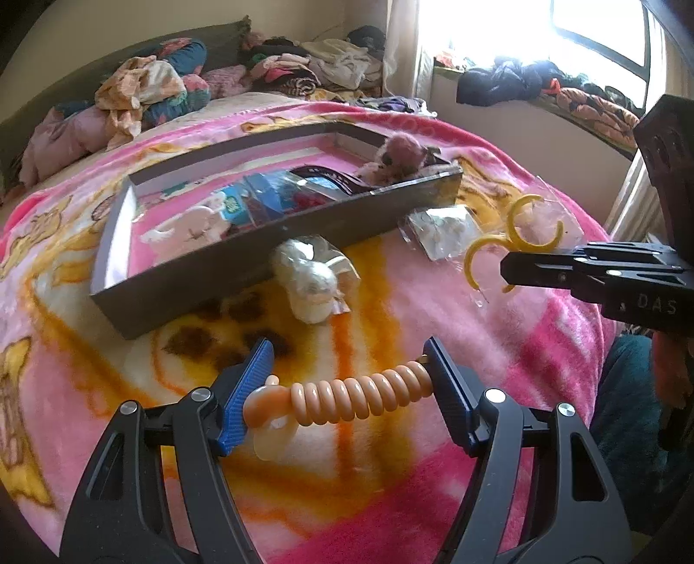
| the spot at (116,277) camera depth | 13.6 cm |
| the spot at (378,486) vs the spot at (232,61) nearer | The spot at (378,486) |
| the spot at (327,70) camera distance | 129.5 cm |
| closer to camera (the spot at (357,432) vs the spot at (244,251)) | The spot at (357,432) |
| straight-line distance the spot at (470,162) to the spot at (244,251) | 36.6 cm |
